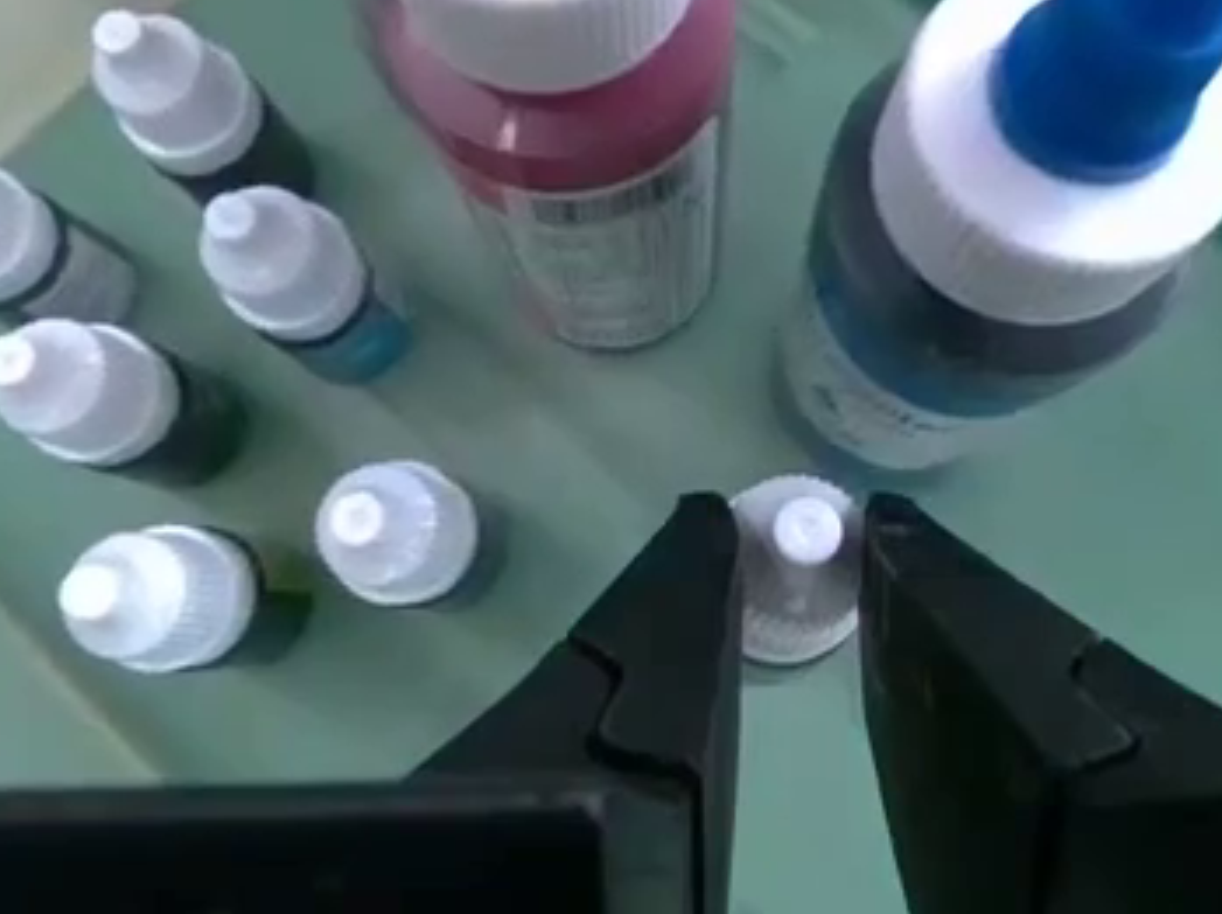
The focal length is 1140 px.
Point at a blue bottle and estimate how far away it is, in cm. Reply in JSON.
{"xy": [278, 253], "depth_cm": 14.1}
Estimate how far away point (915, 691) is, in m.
0.081
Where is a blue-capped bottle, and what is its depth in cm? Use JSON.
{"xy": [1041, 162], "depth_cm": 8.5}
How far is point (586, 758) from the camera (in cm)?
5.9
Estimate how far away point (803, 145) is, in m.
0.191
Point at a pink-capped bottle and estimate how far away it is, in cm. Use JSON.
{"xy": [558, 33], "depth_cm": 9.2}
